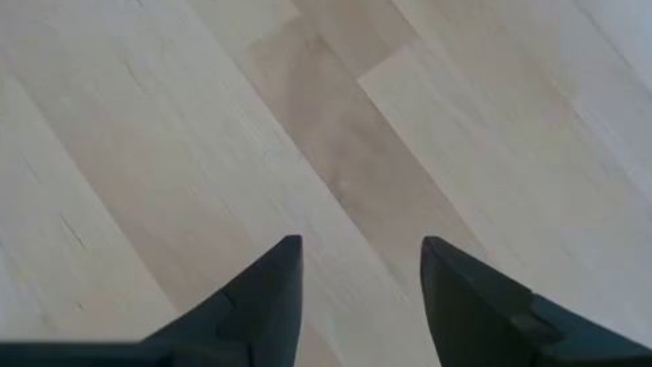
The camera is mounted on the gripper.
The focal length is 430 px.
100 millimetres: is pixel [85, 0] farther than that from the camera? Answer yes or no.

yes

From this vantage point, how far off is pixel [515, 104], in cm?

24.1 centimetres

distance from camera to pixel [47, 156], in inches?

8.1 inches

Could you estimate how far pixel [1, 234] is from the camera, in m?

0.196 metres

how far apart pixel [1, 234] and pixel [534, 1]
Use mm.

310 millimetres

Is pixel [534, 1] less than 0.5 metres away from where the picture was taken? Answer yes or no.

yes

